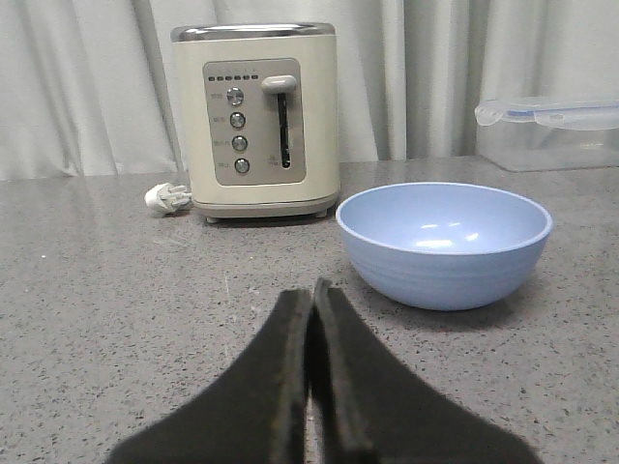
cream toaster visible? Yes or no?
=> yes
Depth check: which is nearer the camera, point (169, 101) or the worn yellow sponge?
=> not visible
If I'm looking through this camera, how far away is point (146, 41)? In inches, please. Leave out the unit.
=> 25.7
Checking: how far is point (527, 75) from point (455, 238)? In inches, please. Leave out the unit.
=> 17.5
